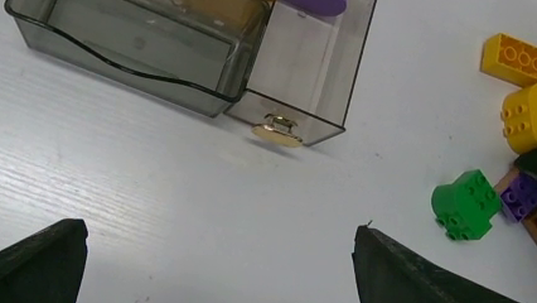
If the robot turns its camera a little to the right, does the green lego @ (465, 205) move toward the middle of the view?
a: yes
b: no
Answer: a
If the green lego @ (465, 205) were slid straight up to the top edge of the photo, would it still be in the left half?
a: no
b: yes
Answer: a
